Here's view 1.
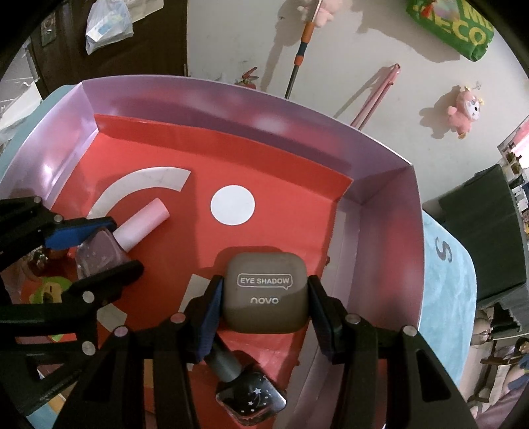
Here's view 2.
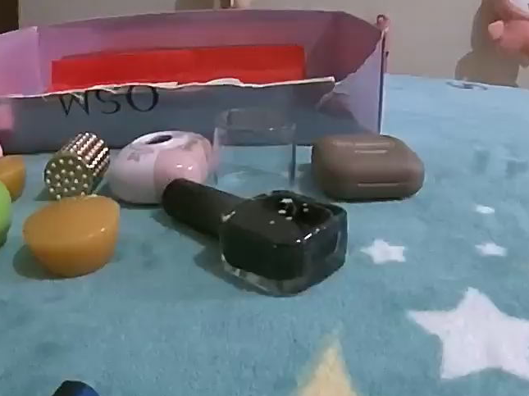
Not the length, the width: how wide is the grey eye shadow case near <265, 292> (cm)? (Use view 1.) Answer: 4.6 cm
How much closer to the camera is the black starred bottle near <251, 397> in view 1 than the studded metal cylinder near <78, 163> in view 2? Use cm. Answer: 12.5 cm
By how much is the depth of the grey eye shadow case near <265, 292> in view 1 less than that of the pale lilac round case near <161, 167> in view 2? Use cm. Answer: 9.9 cm
